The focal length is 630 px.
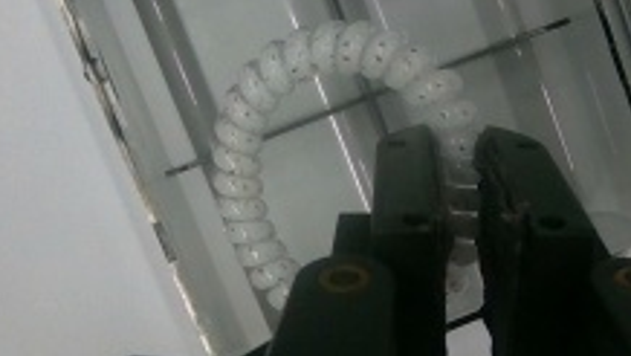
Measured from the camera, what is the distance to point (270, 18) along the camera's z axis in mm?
192

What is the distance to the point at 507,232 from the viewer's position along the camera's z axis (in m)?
0.080

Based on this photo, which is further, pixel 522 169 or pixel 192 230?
pixel 192 230

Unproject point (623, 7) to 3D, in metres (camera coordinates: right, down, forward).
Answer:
(0.076, -0.042, 0.146)

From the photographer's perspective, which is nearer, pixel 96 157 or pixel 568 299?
pixel 568 299

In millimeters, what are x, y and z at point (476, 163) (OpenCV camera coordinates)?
(27, -2, 102)

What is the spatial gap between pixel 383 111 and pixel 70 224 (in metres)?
0.102

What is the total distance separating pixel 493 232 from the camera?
0.088 metres

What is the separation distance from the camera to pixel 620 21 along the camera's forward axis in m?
0.146

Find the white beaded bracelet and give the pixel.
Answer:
(279,117)

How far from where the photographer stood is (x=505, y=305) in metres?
0.079

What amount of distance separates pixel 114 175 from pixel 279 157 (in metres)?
0.051

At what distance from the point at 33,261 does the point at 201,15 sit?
92 millimetres

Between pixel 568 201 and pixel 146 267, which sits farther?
pixel 146 267

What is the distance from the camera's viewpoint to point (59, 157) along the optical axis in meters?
0.202

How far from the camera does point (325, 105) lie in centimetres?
19.4

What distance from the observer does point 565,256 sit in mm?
73

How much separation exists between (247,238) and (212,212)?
0.097 m
